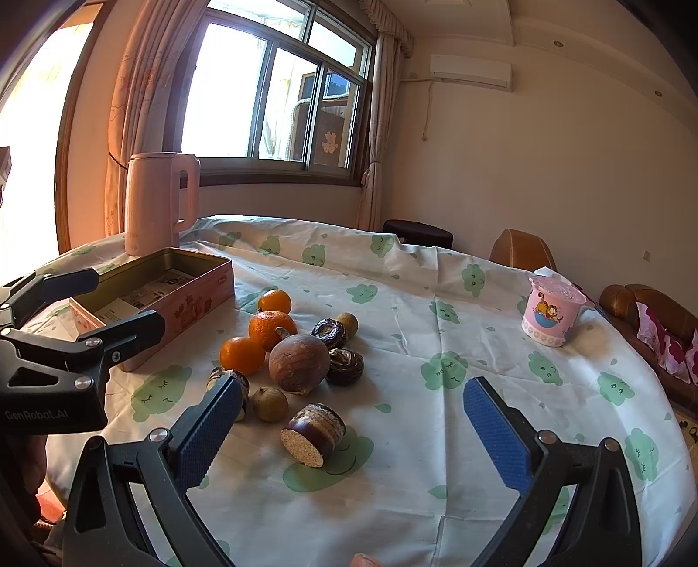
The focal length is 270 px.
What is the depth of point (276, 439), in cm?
16.2
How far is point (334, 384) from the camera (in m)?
0.221
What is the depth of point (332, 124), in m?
1.912
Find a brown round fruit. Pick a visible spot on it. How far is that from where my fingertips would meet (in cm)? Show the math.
Where the fingertips would meet: at (354, 374), depth ≈ 12.9 cm
Brown round fruit: at (299, 363), depth ≈ 18.5 cm
Ahead = object depth − fingertip depth = 18.5 − 12.9 = 5.6 cm
Right of the fingertips ≈ -3.8 cm
Down from the fingertips ≈ 0.8 cm
Distance = √(ahead² + right² + down²) = √(5.6² + (-3.8)² + 0.8²) = 6.8 cm
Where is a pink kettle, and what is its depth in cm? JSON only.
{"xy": [153, 225], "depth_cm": 41.9}
